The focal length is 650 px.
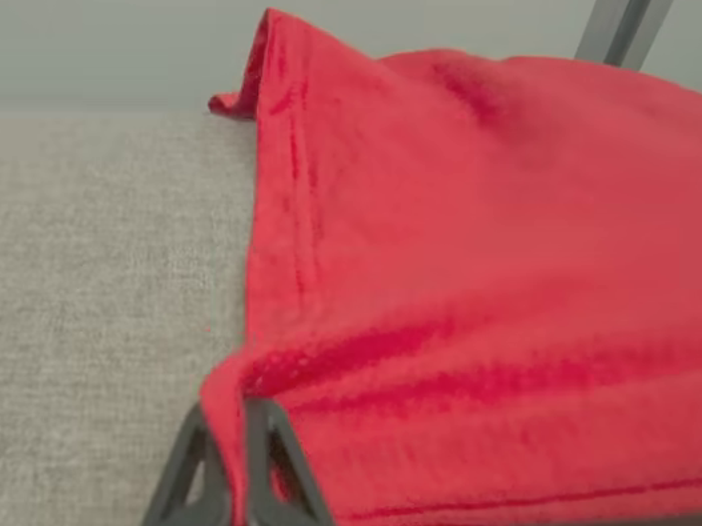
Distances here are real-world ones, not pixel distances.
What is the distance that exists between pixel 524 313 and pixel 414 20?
43.3cm

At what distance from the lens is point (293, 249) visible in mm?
173

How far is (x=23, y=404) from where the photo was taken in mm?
118

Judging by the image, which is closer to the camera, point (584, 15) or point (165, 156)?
point (165, 156)

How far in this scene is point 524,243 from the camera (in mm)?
182

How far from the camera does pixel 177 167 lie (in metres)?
0.212

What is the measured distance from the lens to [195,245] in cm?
17.2

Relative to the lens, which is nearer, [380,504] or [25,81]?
[380,504]

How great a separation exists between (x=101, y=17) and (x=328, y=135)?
34.0 cm

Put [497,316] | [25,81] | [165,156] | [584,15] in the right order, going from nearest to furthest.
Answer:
[497,316] < [165,156] < [25,81] < [584,15]

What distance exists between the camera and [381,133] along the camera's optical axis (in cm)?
23.1

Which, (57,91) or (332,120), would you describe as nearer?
(332,120)

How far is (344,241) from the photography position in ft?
0.588

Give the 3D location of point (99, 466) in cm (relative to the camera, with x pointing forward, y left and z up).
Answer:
(10.9, 4.5, -3.6)

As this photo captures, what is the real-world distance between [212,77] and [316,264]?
1.305 ft

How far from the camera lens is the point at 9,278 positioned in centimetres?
15.0

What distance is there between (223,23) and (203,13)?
1.6 centimetres

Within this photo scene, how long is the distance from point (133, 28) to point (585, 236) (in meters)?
0.414

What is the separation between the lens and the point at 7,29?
0.473 m

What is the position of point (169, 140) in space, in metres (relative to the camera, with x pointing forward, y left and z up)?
(0.228, 0.062, 0.042)

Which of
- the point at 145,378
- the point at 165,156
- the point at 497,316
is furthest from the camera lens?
the point at 165,156

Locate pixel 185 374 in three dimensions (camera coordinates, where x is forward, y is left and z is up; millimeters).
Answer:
(131, 34, -23)
